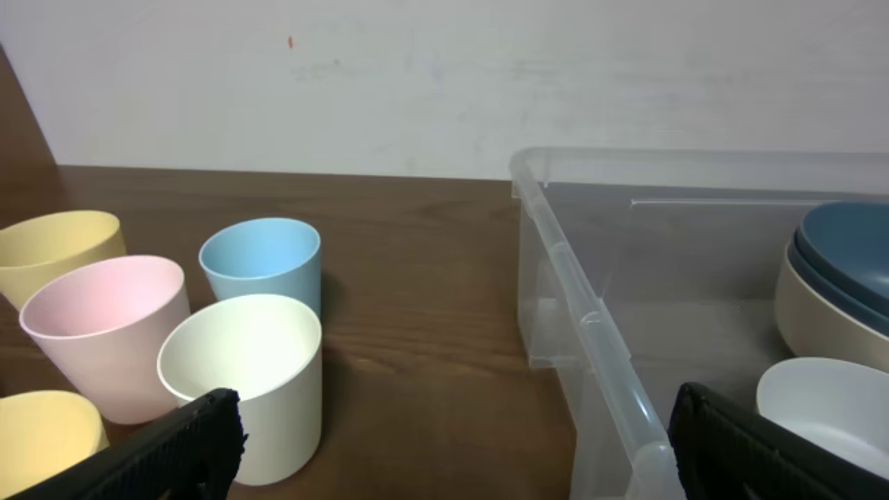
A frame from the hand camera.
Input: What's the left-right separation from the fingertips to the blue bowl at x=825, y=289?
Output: Right 23.3cm.
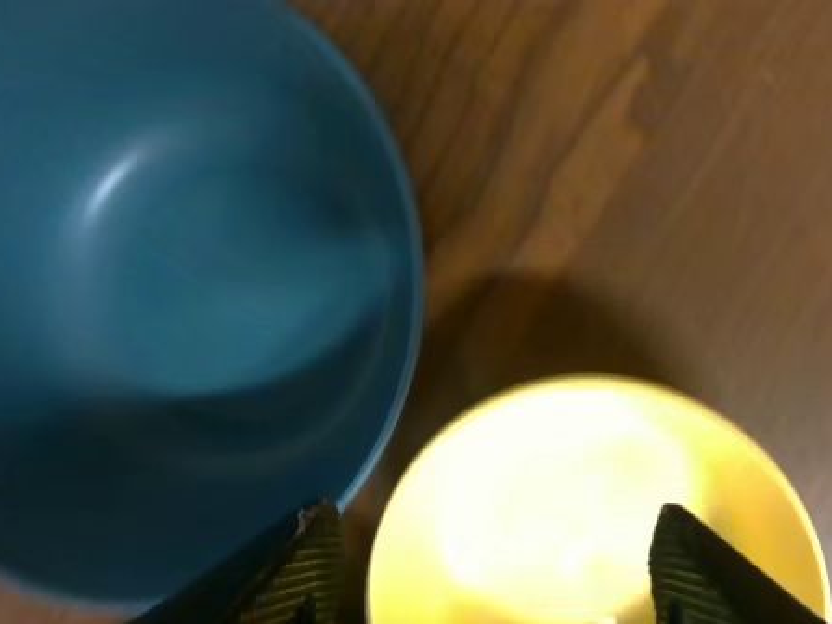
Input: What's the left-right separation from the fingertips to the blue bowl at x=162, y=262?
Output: Left 11.9cm.
